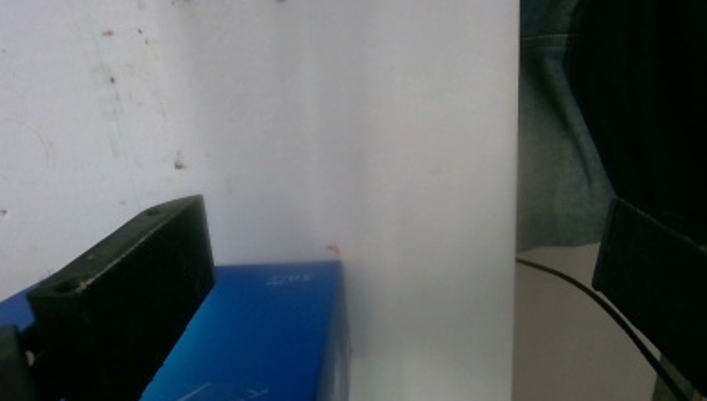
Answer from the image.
For the spot at pixel (484, 169) versus the spot at pixel (558, 146), the deeper object is the spot at pixel (558, 146).
Measured from the camera, the spot at pixel (425, 71) is 274 millimeters away.
The Euclidean distance from the spot at pixel (484, 169) to the spot at pixel (558, 146) measures 120 millimeters.
Measured in 3D, the distance from the spot at pixel (504, 313) to the spot at pixel (425, 71) is 208 millimeters.
